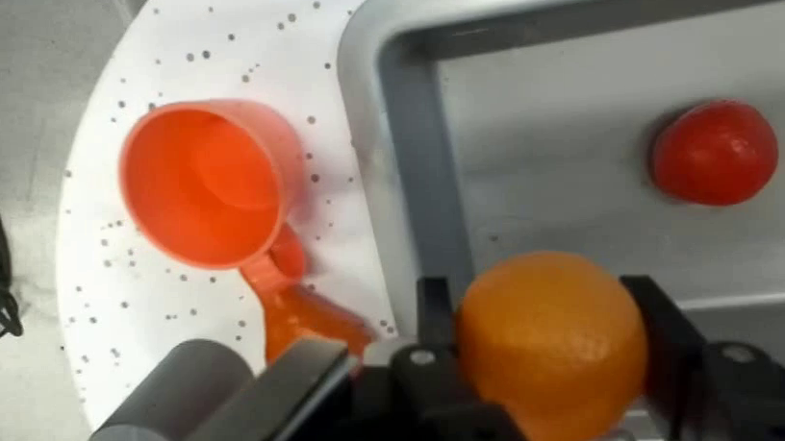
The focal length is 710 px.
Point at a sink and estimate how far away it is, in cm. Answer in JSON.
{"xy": [559, 128], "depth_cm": 28.9}
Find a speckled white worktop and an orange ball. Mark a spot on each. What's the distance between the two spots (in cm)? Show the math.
Speckled white worktop: at (248, 33), depth ~ 25.3 cm
Orange ball: at (551, 349), depth ~ 14.0 cm
Gap in the image plane ~ 13.1 cm
Depth gap = 25.3 - 14.0 = 11.3 cm
Straight-line distance = sqrt(gap in the image plane**2 + depth gap**2) = sqrt(13.1**2 + 11.3**2) = 17.3 cm
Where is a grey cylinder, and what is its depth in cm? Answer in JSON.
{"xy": [175, 405], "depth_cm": 29.8}
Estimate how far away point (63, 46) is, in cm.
87.1
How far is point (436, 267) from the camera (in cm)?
27.7
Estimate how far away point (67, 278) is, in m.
0.335
